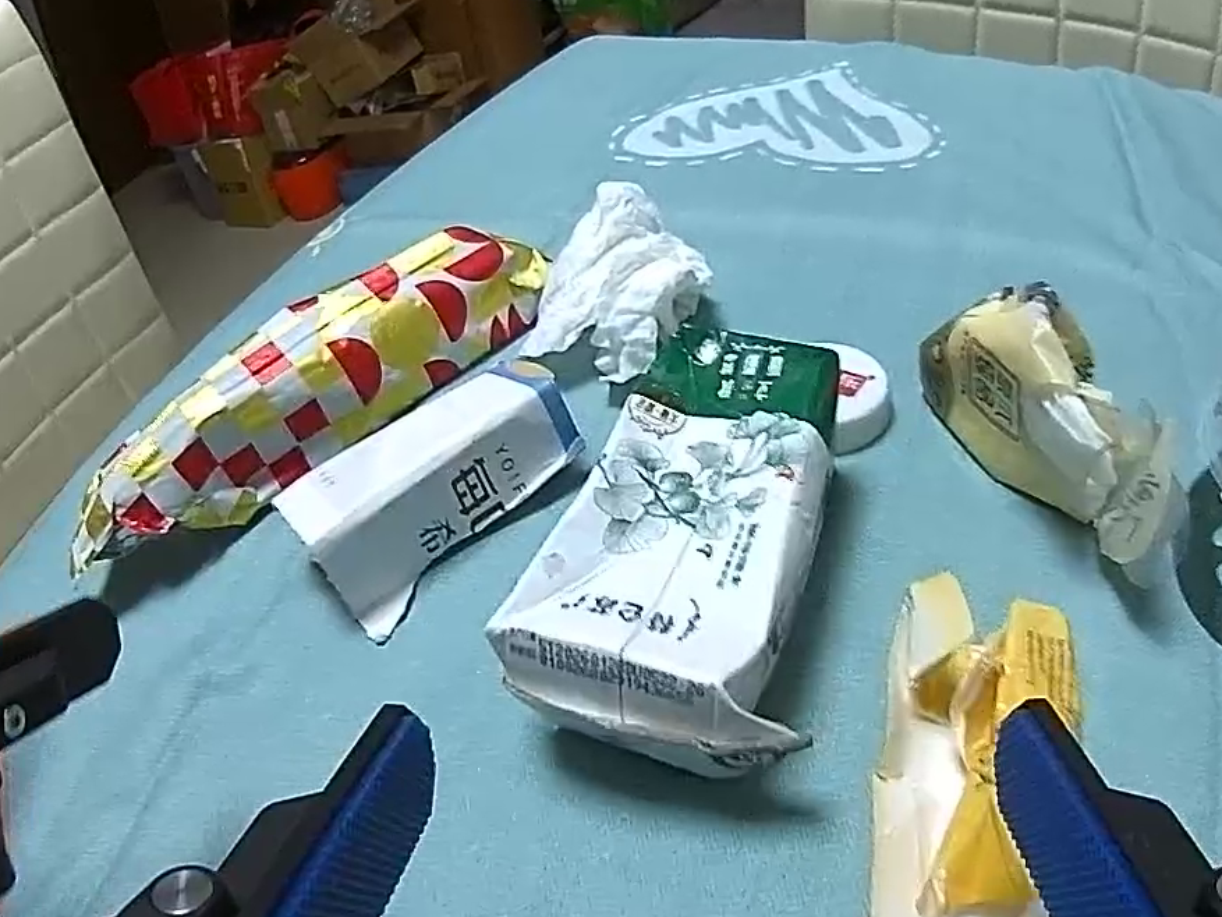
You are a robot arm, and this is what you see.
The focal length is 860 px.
Is the width of the white carton at (643, 630) greater than 2 centimeters? -> Yes
Using the wrist camera's axes, express the position of the white carton at (643, 630) relative to the white tissue at (627, 284) as left/right, up/down and forward/back distances. Answer in cm. -> 1.4 centimeters to the right, 9.4 centimeters down, 10.6 centimeters back
left or right: which way does the yellow wrapper at (1022, 662) go to reach the white tissue at (627, 284)? -> Left
The yellow wrapper at (1022, 662) doesn't move, so does the white tissue at (627, 284) have to travel farther from the camera or closer to the camera to get to it? -> Closer
